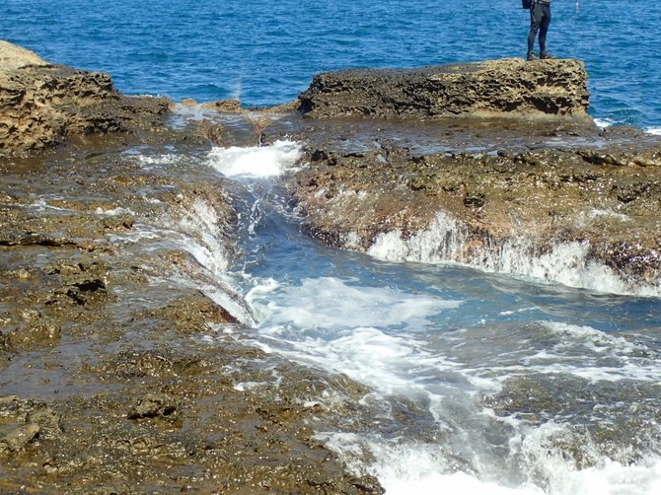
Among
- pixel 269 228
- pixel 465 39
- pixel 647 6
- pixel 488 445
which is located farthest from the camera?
pixel 647 6

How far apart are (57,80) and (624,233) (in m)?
10.5

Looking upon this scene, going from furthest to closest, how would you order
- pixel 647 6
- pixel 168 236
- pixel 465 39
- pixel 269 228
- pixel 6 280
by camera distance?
pixel 647 6
pixel 465 39
pixel 269 228
pixel 168 236
pixel 6 280

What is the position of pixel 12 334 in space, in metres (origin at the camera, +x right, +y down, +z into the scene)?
(-2.74, 0.75, 7.62)

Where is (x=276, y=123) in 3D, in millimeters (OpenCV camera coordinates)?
(-1066, -2457, 17288)

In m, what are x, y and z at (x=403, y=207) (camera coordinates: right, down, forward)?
(1.09, -0.59, 12.94)

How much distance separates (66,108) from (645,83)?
20211 millimetres

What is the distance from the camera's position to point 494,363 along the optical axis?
27.5ft

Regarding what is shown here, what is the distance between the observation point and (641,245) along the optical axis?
11559mm

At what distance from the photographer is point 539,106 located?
1655 cm

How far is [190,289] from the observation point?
9.16m

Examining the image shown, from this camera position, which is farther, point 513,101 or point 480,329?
point 513,101

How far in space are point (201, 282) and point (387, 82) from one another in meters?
8.49

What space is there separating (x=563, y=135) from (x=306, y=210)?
183 inches

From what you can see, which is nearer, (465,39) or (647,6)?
(465,39)

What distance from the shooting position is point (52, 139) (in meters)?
14.6

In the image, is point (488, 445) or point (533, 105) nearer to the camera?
point (488, 445)

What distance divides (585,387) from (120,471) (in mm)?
4035

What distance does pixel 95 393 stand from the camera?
22.0 ft

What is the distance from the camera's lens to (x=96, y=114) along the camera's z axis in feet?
51.7

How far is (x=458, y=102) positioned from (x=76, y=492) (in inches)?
493

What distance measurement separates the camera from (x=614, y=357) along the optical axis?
8.29 m

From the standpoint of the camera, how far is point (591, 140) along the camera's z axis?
1419 centimetres
